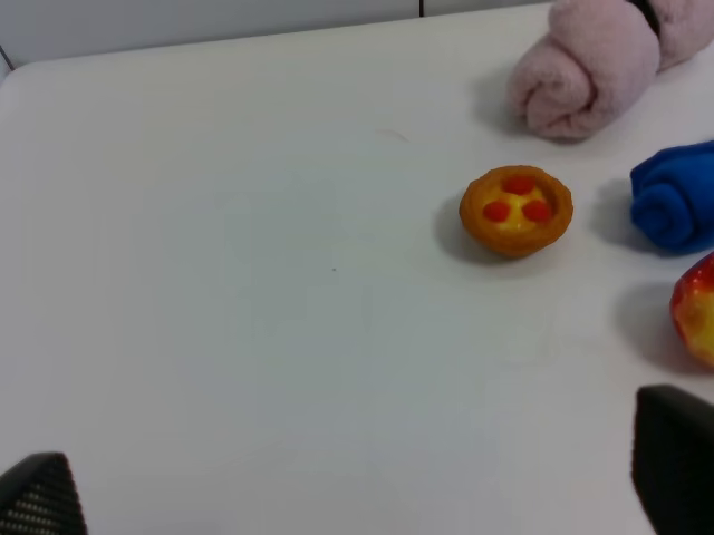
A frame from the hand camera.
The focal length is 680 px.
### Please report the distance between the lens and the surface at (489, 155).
0.537 m

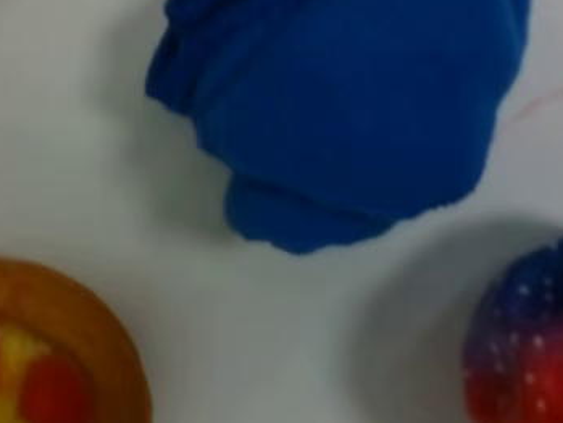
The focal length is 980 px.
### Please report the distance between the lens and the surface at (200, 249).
0.256 m

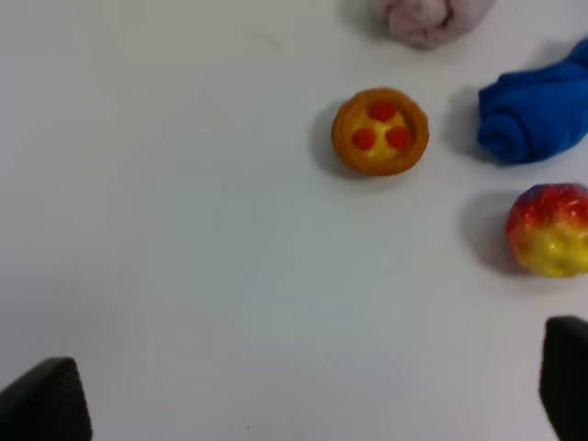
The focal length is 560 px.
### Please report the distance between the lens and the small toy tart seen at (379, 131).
0.417 m

